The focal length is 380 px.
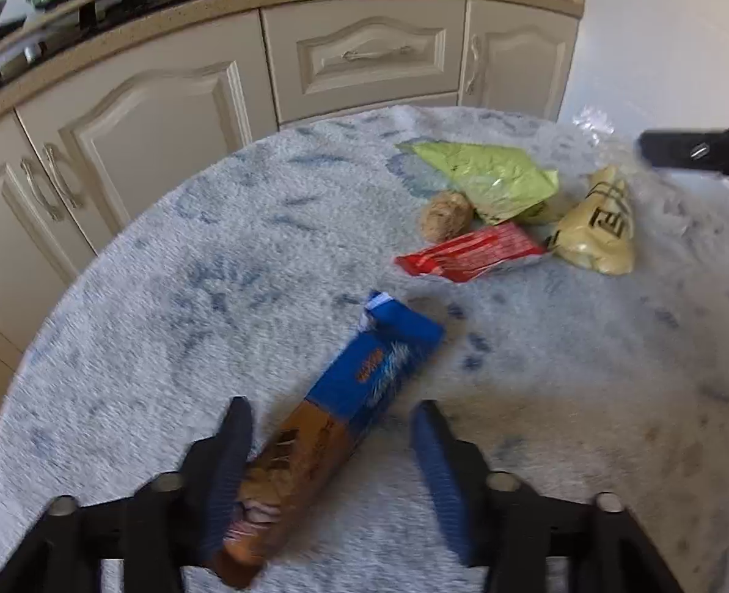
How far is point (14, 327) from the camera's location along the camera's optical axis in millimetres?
544

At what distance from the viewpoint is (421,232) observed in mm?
180

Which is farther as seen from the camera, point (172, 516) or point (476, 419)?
point (476, 419)

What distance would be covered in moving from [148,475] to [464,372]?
0.401ft

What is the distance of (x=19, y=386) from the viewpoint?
0.409ft

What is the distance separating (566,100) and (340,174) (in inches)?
39.04

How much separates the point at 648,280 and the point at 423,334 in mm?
144

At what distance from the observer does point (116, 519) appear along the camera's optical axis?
0.060 metres

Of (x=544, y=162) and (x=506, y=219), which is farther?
(x=544, y=162)

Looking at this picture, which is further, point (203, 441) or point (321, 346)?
point (321, 346)

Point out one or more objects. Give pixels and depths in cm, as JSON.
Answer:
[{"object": "pale yellow bag", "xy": [599, 228], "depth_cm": 16.2}, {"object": "blue-and-brown snack wrapper", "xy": [330, 423], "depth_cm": 10.9}, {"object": "red wrapper", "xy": [470, 252], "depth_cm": 16.2}, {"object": "round table", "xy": [134, 375], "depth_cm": 13.3}, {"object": "green bag", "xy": [489, 179], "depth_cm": 14.8}]

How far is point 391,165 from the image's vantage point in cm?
21.8

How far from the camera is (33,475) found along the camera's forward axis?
3.93 inches

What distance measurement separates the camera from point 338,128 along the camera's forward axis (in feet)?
0.811

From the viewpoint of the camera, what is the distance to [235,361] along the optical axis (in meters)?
0.139

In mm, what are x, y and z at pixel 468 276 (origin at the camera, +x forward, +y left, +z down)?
(159, -45, -9)

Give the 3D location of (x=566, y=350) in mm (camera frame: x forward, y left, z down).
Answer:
(143, -85, 22)

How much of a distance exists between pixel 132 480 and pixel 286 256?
4.59 inches
